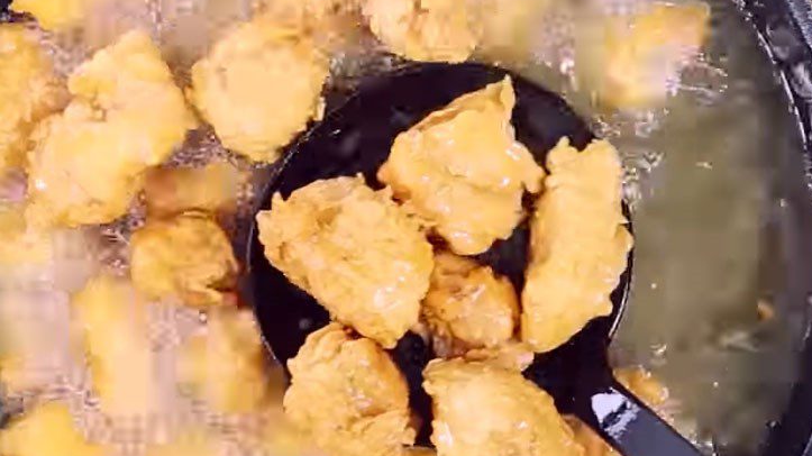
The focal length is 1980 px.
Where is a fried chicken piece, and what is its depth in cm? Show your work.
Position in the image: (575, 244)
Opposite edges: (550, 349), (595, 140)
Apparent size = √((595 − 550)² + (349 − 140)²) = 214 px
True size ≈ 6.1 cm
Distance from the camera = focal length × true size / apparent size = 1980 × 6.1 / 214 = 56.4 cm
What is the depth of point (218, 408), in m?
0.595
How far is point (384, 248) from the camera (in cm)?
55.7
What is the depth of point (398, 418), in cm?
56.4
